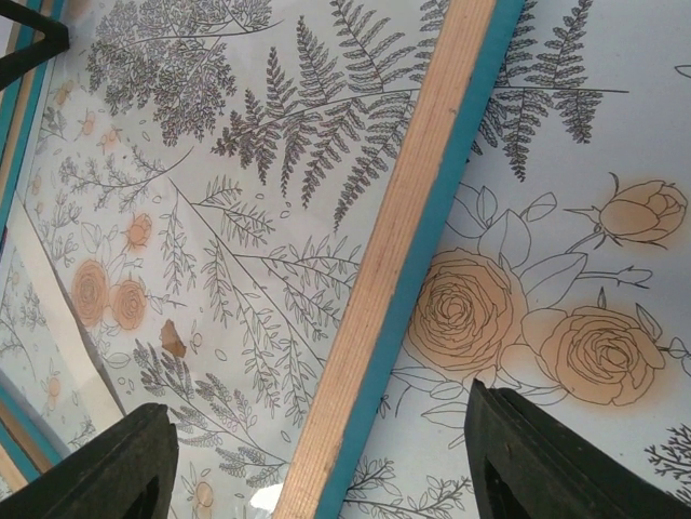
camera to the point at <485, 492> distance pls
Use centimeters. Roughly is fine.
9
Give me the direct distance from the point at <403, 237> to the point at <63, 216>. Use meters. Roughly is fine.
0.25
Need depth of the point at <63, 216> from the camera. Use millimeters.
283
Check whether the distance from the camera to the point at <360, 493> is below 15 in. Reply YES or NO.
YES
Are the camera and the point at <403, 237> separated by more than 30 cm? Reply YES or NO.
NO
